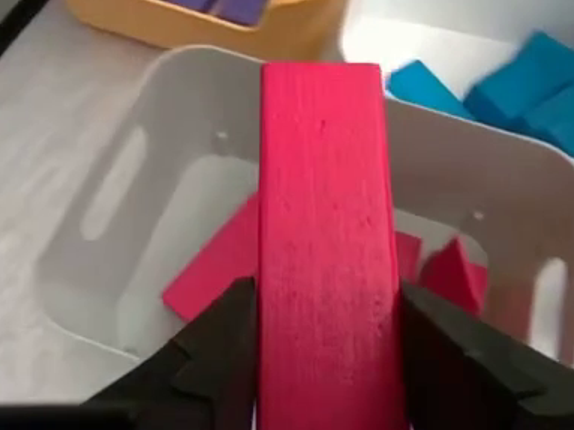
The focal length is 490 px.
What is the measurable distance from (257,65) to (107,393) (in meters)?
0.191

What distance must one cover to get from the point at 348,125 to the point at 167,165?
0.171 meters

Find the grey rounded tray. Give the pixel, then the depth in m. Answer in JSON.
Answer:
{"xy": [114, 213], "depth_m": 0.220}

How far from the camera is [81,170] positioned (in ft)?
0.917

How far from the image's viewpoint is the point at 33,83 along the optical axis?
304mm

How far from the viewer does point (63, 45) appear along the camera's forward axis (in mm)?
319

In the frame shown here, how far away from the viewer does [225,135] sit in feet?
0.912

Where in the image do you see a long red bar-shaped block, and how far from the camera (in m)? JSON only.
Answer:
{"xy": [327, 268], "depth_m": 0.096}

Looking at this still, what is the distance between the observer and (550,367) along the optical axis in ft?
0.222

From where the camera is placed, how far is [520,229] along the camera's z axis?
236 millimetres

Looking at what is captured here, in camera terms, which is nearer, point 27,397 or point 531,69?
point 27,397

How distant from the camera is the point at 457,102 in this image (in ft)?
0.999

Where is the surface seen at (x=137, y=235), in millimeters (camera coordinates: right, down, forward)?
(-77, 11, 250)

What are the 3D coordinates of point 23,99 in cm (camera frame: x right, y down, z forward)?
(-16.3, -7.1, 29.8)

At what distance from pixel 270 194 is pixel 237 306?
0.080 ft

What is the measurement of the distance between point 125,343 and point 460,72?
0.856 feet

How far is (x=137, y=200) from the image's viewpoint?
0.239 metres

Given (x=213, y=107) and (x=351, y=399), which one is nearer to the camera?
(x=351, y=399)

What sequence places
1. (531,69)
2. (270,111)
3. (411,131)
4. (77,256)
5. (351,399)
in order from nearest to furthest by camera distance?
(351,399) < (270,111) < (77,256) < (411,131) < (531,69)
